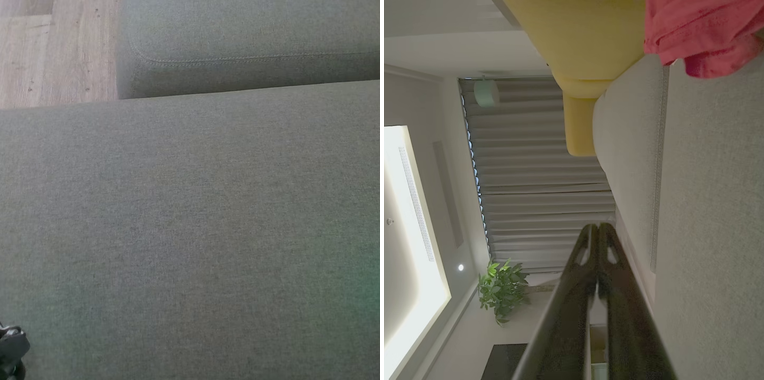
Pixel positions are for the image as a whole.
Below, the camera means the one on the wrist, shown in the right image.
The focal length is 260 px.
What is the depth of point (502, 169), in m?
3.668
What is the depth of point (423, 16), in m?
1.463
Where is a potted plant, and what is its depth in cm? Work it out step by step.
Pixel: (503, 290)
Opposite edges: (479, 294), (526, 291)
Size in the image = sqrt((526 - 479)^2 + (294 - 291)^2) = 47 px
Real size: about 60.0 cm
Depth = focal length * real size / size in the image = 260 * 60.0 / 47 = 331.9 cm
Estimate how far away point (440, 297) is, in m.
3.080
